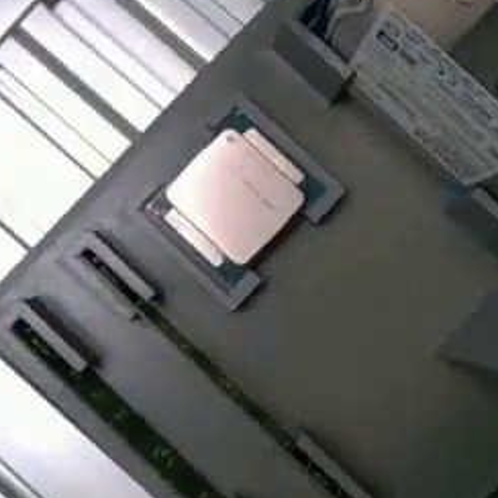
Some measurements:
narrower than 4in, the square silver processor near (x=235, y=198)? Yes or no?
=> yes
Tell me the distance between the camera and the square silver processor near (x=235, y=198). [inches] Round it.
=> 12
